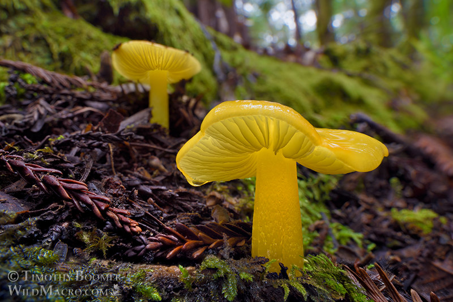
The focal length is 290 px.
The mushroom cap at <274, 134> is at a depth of 3 inches.
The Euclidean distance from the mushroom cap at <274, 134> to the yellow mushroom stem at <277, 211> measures 1 inch.
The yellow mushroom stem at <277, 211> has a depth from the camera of 3 inches.
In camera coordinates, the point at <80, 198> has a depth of 3 inches.
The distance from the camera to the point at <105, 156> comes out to 4 inches.
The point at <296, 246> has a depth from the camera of 3 inches.
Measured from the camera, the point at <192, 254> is 3 inches away.
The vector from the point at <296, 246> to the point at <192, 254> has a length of 1 inch.
